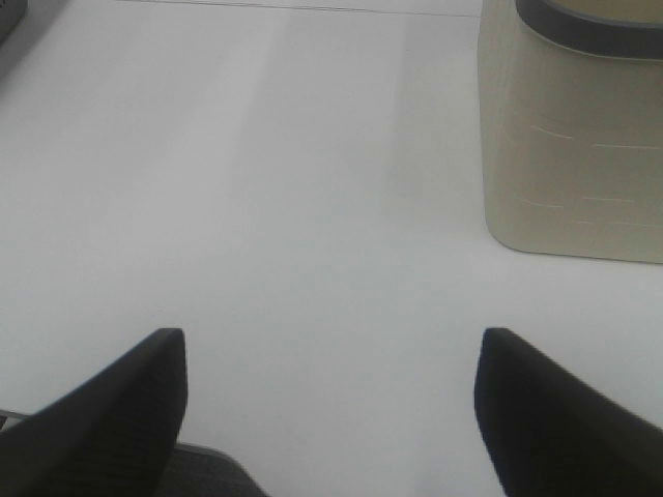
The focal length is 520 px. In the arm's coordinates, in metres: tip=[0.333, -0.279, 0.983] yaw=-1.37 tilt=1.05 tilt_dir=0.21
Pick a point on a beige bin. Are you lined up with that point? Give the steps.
Beige bin: at (571, 145)
Going straight down, the gripper lands: below the picture
Error right in the picture ≈ 0.150 m
Error up in the picture ≈ 0.192 m
Picture right, in the arm's axes = (cos(yaw), sin(yaw)) = (cos(-1.37), sin(-1.37)) = (0.199, -0.980)
Picture up, in the arm's axes = (-sin(yaw), cos(yaw)) = (0.980, 0.199)
Move = error right × picture right + error up × picture up = 0.150 × (0.199, -0.980) + 0.192 × (0.980, 0.199) = (0.218, -0.109) m
New position = tip + move = (0.333, -0.279) + (0.218, -0.109) = (0.551, -0.388) m
Distance to move = √(0.218² + (-0.109)²) = 0.244 m
Lined up (within 0.02 m)? 0.244 ≥ 0.02, so no
